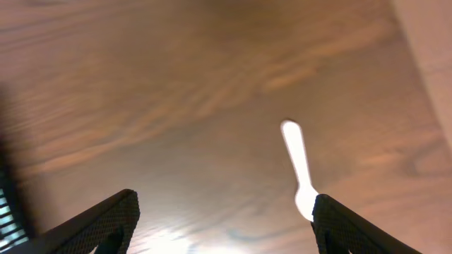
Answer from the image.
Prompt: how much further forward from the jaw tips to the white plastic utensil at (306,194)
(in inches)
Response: 9 in.

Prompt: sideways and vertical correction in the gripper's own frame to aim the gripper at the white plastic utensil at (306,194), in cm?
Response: 13 cm to the right, then 18 cm down.

